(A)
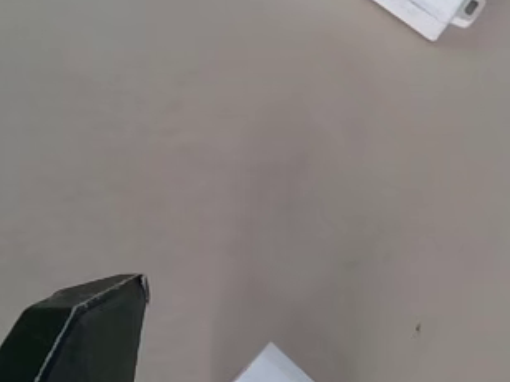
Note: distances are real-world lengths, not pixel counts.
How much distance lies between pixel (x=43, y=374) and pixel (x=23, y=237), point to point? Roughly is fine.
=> 16 cm
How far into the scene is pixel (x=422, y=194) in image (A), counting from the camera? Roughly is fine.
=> 26 cm
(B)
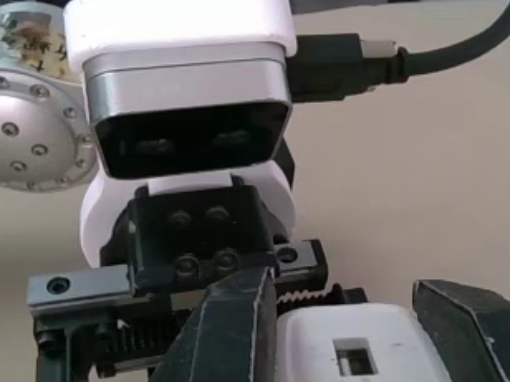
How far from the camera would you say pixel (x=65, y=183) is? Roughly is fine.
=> 25 cm
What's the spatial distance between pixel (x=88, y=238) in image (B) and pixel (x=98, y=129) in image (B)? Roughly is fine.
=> 8 cm
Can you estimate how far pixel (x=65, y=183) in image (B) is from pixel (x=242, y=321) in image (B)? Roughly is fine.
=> 19 cm
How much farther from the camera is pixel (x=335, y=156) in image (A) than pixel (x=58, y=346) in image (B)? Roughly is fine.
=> 9 cm
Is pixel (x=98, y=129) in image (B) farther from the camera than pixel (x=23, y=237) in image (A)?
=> No
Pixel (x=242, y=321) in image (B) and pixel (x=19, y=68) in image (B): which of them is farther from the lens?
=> Pixel (x=19, y=68) in image (B)
